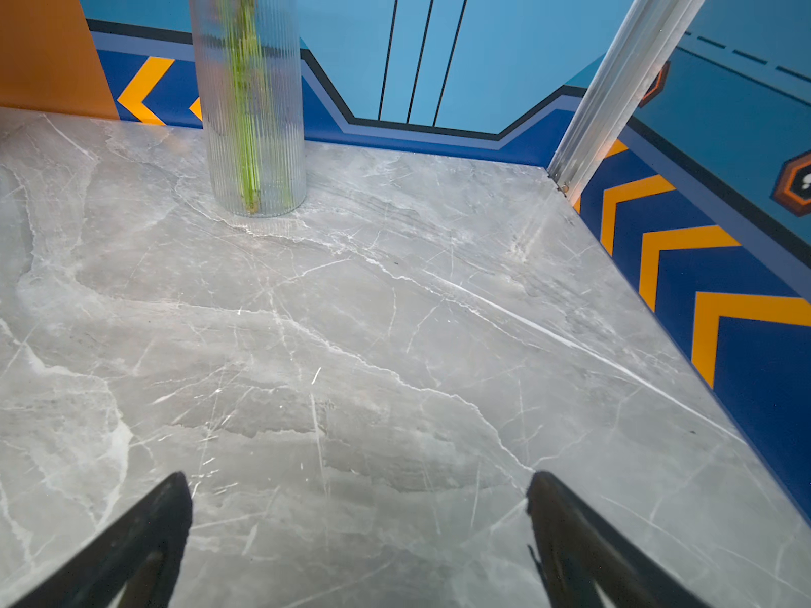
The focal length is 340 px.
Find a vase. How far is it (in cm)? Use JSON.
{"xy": [244, 32], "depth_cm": 23.6}
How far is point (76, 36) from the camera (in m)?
0.369
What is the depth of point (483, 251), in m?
0.315
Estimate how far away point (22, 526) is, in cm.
14.9
